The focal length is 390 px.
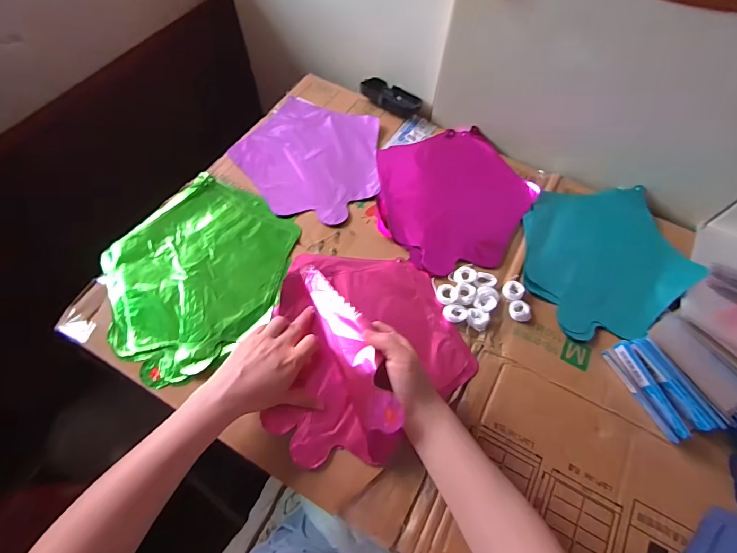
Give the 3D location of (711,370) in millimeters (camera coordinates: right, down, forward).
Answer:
(425, 116, 479)

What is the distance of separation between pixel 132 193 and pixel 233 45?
45.7 cm

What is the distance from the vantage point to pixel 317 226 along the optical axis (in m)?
0.56

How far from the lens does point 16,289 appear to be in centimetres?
97.6

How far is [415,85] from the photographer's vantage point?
0.69 meters

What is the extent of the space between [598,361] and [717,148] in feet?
1.15

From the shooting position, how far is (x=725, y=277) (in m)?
0.56

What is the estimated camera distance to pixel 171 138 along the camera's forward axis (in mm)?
982

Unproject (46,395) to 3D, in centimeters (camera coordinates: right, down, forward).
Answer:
(-95.5, 35.2, 114.7)

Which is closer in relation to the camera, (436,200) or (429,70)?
(436,200)

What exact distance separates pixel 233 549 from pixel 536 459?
53.5 centimetres

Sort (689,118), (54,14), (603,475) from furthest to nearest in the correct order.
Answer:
(54,14)
(689,118)
(603,475)

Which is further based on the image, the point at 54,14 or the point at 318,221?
the point at 54,14

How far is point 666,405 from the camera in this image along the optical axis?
1.465 ft

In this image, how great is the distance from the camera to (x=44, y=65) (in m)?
0.72

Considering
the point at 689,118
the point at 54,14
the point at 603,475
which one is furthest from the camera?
the point at 54,14

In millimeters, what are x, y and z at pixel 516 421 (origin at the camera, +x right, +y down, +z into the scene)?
(173, 170, 454)

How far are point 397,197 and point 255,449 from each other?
0.39 m

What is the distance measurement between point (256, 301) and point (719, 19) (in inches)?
26.91

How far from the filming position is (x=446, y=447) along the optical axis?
1.267ft

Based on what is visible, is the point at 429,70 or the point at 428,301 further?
the point at 429,70

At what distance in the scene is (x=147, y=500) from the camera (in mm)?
363

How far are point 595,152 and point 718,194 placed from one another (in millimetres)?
175
